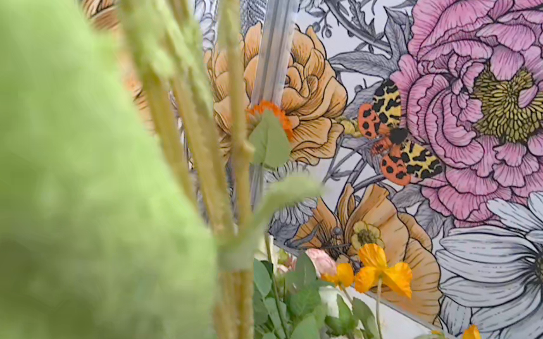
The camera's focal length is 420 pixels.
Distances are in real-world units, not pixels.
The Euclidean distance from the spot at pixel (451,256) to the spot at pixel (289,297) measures 29.7 centimeters.
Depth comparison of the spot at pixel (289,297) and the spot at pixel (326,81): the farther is the spot at pixel (326,81).
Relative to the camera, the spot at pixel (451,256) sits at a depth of 67.2 centimeters.
